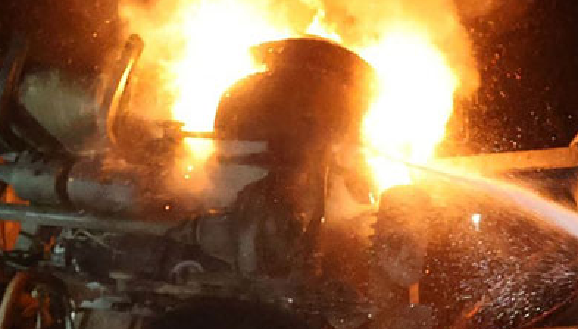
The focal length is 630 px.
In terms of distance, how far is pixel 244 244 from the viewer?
504cm

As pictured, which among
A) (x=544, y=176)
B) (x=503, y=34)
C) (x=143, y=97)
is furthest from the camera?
(x=503, y=34)

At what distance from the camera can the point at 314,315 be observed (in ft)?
17.2

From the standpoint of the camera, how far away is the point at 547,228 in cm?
533

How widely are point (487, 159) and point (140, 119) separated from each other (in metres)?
3.23

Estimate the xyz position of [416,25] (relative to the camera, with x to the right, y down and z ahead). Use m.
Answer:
(1.68, -1.83, 8.08)

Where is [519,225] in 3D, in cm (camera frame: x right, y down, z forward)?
(207, 55, 545)

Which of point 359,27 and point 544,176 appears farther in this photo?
point 359,27

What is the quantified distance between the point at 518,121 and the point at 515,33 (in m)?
1.39

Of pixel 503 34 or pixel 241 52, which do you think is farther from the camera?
pixel 503 34

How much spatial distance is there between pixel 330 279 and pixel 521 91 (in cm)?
575

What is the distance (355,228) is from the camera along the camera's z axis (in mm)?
5610

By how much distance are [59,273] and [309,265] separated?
7.26 ft

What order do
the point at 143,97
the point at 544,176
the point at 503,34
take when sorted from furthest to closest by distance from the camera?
the point at 503,34 → the point at 143,97 → the point at 544,176

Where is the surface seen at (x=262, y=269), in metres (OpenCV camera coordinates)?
(-0.20, 0.83, 5.13)

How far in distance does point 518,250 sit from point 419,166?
118 centimetres

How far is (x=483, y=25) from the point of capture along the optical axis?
880cm

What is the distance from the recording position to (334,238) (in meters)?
5.58

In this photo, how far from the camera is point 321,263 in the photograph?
543cm

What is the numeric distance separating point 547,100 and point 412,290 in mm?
5826

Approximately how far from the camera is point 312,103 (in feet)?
18.2

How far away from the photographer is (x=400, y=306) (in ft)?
16.9
